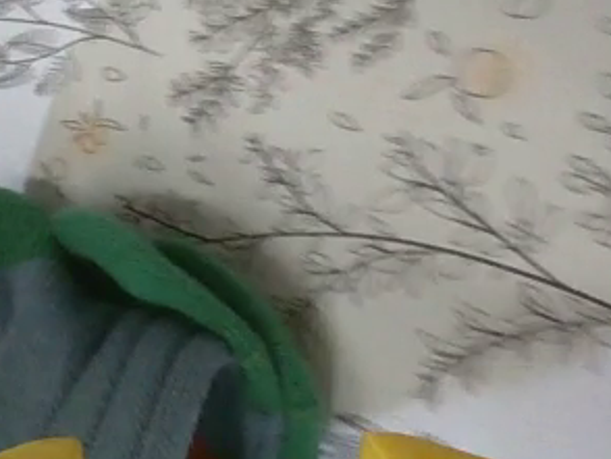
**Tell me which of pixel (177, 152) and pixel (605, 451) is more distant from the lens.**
It would be pixel (177, 152).

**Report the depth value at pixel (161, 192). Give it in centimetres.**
I'd say 18.6 cm.

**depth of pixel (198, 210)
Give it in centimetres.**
I'd say 18.2 cm.

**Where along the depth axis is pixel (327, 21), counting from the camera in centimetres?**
Maybe 16.1 cm.

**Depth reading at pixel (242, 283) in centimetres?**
I'd estimate 17.0 cm.

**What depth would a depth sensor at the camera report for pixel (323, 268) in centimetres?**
Pixel (323, 268) sits about 17.0 cm away.

